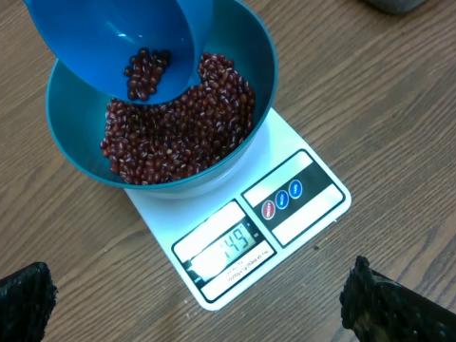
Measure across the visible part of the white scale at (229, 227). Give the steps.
Actual span ≈ 15.2 cm
Edge pixels: (166, 254), (317, 153)
Span in pixels = sqrt((317 - 166)^2 + (254 - 153)^2) = 182 px
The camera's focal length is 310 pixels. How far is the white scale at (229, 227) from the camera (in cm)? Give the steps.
Distance = focal length * actual span / span in pixels = 310 * 15.2 / 182 = 25.9 cm
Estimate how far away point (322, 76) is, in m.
0.310
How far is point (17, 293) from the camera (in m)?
0.079
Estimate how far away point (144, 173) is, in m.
0.237
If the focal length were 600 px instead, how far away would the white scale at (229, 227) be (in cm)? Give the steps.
Distance = focal length * actual span / span in pixels = 600 * 15.2 / 182 = 50.1 cm
